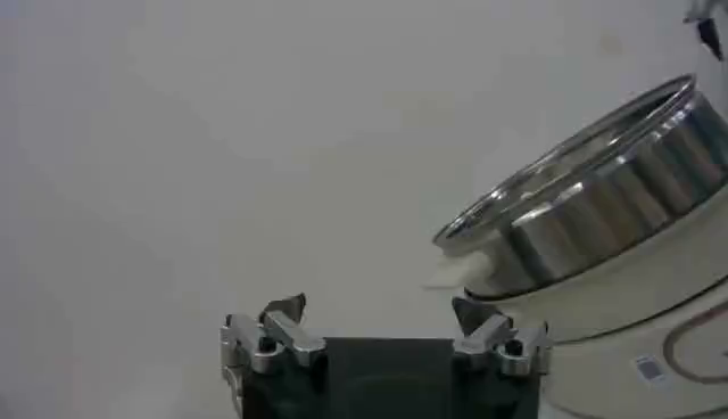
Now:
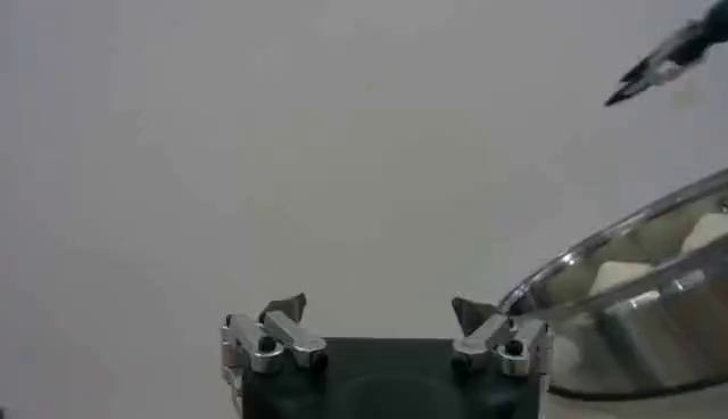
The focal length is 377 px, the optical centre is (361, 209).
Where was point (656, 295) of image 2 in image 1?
[548, 207]
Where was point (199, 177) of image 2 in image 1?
[145, 134]
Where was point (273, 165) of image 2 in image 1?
[221, 120]
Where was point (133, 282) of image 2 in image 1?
[88, 243]
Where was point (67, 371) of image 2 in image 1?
[28, 334]
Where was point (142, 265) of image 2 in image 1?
[95, 226]
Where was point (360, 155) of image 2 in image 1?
[307, 107]
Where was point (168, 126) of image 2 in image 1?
[106, 83]
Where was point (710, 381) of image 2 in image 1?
[583, 268]
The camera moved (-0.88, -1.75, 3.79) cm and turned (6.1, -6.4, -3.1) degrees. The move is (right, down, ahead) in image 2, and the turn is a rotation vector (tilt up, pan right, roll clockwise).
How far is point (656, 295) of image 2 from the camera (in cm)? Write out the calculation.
In image 1: (548, 207)
Lens distortion: small
Corrected for the turn = (548, 207) rotated by (-6.1, 6.4, 3.1) degrees = (604, 261)
Disparity in x = 604 - 656 = -52 px
Pixels from centre = 604 - 361 = 243 px
Depth = (focal length × move right - pixels from centre × move ahead) / disparity = (377 × (-0.88) - 243 × 3.79) / (-52) = (-331.76 - 920.97) / (-52) = -1252.73 / (-52) = 24.1 cm
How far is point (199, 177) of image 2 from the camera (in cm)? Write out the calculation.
In image 1: (145, 134)
Lens distortion: small
Corrected for the turn = (145, 134) rotated by (-6.1, 6.4, 3.1) degrees = (204, 168)
Disparity in y = 168 - 177 = -9 px, too small to triangulate
Estimated depth ≈ 60.9 cm
